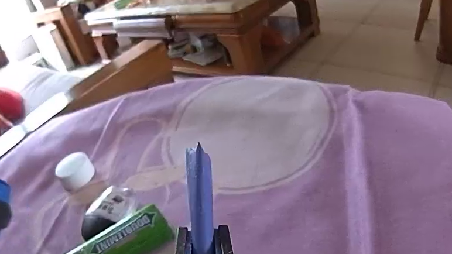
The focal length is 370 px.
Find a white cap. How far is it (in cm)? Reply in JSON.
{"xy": [75, 171], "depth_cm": 33.0}
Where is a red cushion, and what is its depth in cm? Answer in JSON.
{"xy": [7, 102], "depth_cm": 163.9}
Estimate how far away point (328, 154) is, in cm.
25.2
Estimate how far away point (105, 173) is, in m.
0.337
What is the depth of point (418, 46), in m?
1.723
